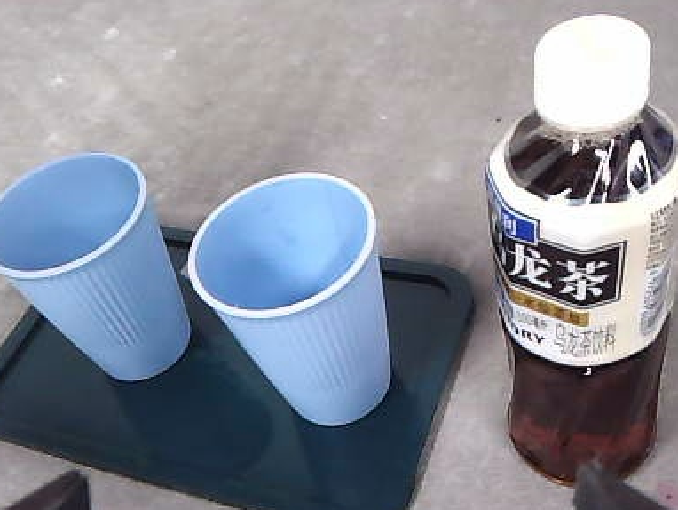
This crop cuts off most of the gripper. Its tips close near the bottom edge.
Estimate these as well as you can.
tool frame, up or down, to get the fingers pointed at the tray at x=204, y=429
down
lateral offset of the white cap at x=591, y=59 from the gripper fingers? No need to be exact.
0.07 m to the right
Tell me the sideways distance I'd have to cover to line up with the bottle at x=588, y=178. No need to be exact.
0.07 m to the right
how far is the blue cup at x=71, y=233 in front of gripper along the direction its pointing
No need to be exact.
~0.30 m
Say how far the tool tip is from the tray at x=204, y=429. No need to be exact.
~0.30 m
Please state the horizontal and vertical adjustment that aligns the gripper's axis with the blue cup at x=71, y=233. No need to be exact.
0.14 m to the left, then 0.05 m down
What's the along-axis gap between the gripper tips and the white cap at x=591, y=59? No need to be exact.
~0.12 m
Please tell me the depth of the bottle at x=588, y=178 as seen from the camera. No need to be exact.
~0.23 m
